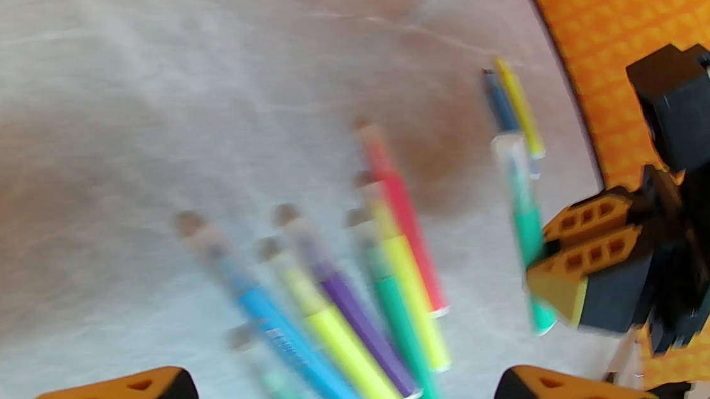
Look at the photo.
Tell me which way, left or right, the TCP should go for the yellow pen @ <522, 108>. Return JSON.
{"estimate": "right"}
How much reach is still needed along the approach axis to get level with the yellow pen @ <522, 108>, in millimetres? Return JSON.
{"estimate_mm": 341}
